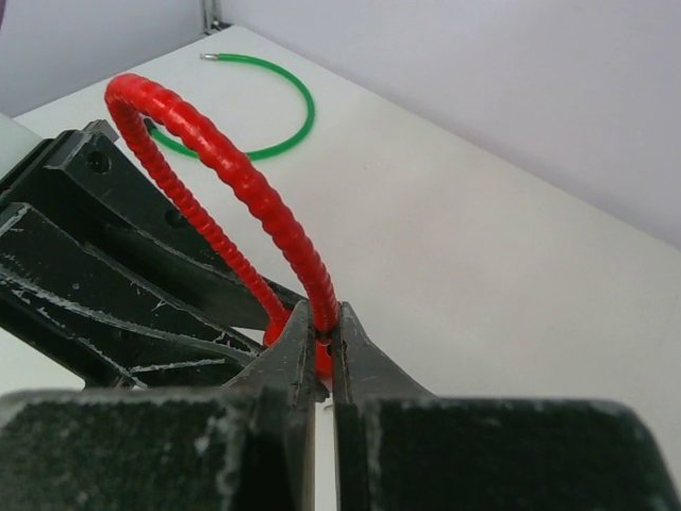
When the spot at (478, 348) and the spot at (256, 94) are compared by distance to the camera, the closer is the spot at (478, 348).
The actual distance between the spot at (221, 340) and the spot at (619, 324) is close to 0.552 m.
The spot at (581, 39) sits 0.585 m from the camera.
Between the spot at (221, 340) and the spot at (424, 238), the one that comes first in depth is the spot at (221, 340).
Judging by eye, the spot at (619, 324) is 0.558 m from the camera.
The depth of the spot at (210, 191) is 0.611 m.
